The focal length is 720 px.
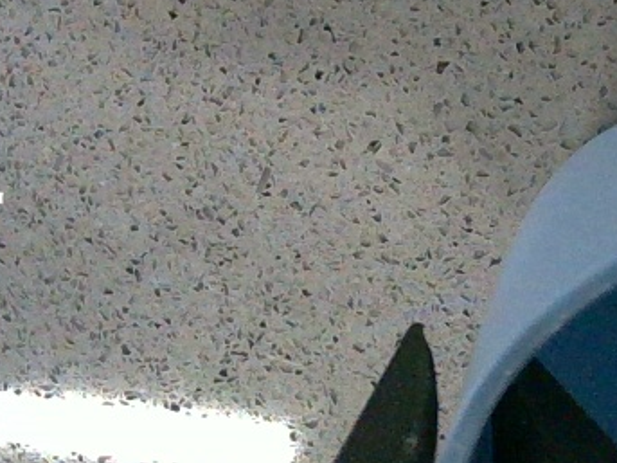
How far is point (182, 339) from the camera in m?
0.200

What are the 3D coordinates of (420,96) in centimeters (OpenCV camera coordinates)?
(2.7, -3.2, 16.9)

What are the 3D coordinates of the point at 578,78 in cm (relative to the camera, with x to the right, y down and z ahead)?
(6.2, -3.5, 15.7)

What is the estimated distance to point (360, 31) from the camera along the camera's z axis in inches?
6.70

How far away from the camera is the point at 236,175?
18.6 centimetres

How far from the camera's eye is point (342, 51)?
0.172 metres

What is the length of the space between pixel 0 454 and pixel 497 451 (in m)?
0.184

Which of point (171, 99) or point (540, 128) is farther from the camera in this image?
point (171, 99)

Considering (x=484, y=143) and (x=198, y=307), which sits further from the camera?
(x=198, y=307)

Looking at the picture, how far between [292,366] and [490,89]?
88mm

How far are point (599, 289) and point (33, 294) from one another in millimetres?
183

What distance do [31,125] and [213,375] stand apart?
0.084 meters

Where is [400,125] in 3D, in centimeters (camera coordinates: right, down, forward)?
(2.2, -2.6, 17.2)

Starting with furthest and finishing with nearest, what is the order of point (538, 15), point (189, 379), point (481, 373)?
1. point (189, 379)
2. point (538, 15)
3. point (481, 373)

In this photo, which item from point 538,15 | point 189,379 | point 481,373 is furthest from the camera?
point 189,379

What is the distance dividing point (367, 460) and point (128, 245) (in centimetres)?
13.9

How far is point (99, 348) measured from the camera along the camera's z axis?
20.8 cm

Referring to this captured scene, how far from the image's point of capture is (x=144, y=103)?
19.0 centimetres

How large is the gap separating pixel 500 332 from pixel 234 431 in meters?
0.144

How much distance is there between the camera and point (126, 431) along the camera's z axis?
21.2cm

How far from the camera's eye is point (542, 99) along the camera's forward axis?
0.161m

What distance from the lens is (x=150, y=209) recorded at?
195 mm

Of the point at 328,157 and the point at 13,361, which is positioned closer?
the point at 328,157
